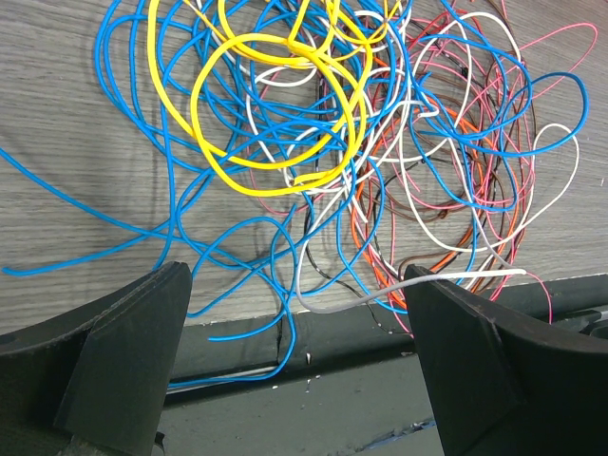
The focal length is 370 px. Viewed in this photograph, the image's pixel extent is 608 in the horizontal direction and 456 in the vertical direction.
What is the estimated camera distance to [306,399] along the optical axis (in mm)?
228

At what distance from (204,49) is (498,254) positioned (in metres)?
0.258

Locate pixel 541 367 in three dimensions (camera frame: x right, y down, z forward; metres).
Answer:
(0.042, 0.024, 0.065)

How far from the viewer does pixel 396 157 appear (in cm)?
23.5

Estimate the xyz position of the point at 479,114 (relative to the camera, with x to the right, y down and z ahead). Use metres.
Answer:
(0.125, -0.083, 0.266)

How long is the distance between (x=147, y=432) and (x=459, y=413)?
9.0cm

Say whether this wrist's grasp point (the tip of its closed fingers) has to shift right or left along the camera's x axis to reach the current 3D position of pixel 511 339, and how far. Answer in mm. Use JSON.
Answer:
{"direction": "right", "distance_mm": 45}

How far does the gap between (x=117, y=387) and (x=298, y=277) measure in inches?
5.00

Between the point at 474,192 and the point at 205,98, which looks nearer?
the point at 205,98

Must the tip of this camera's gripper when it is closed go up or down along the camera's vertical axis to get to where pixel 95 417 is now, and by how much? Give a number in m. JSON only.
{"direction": "down", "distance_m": 0.023}

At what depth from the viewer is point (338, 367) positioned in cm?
24.3

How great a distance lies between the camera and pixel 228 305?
19.7 cm

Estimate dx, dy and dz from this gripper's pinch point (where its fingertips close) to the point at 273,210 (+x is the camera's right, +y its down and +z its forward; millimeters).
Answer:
(-13, -29, 48)

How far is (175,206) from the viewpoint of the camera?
17.8 cm

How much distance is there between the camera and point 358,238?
230 millimetres

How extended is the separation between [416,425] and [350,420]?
0.214 ft

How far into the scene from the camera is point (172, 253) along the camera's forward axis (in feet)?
0.589

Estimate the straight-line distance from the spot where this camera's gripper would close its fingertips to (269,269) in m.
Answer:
0.058

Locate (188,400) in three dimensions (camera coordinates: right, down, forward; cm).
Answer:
(-6.2, 9.0, 19.6)

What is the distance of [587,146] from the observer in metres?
0.344

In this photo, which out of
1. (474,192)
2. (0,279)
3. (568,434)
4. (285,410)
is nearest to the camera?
(568,434)

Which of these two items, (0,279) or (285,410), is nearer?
(0,279)

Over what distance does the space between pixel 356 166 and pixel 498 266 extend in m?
0.178

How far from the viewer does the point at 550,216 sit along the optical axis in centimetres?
33.0

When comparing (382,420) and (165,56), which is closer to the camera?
(165,56)

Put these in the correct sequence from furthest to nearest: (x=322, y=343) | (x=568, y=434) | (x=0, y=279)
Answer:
(x=322, y=343)
(x=0, y=279)
(x=568, y=434)
